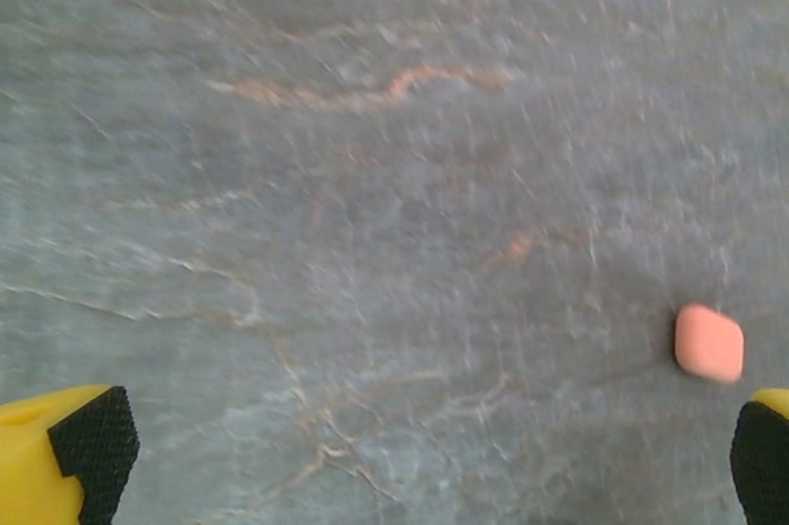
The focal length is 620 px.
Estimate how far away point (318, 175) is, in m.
0.289
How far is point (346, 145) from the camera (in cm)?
30.0
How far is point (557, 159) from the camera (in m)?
0.381
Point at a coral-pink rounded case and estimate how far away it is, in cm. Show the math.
Location: (708, 345)
Edges: (708, 307), (708, 377)
Span in the image = 377 - 307 = 70 px
Actual span ~ 4.6 cm
Distance from the camera = focal length * actual span / span in the image = 620 * 4.6 / 70 = 40.7 cm
